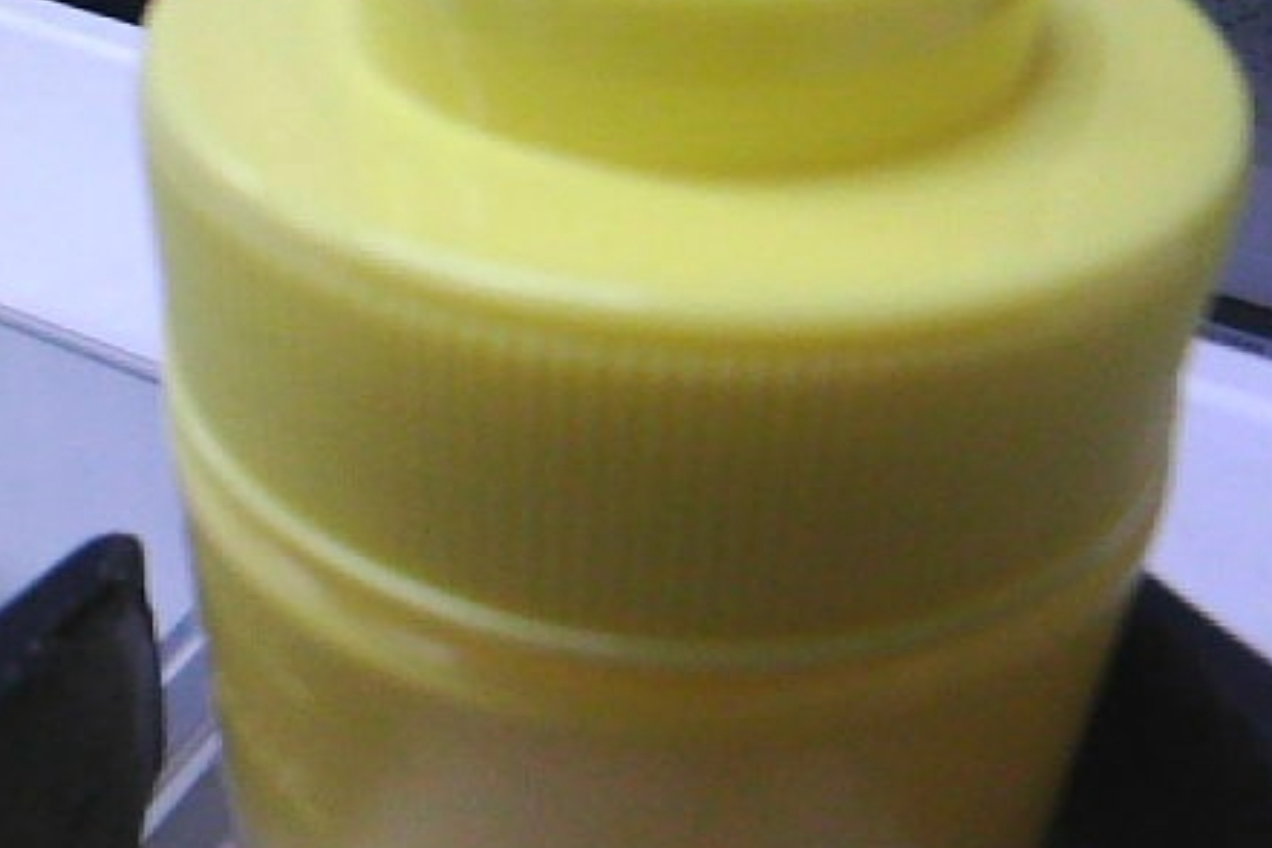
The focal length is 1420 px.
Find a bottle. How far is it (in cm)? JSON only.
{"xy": [679, 338], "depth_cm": 5.8}
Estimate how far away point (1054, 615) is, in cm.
7.9
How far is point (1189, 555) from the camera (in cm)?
27.3
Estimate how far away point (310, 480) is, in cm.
6.8
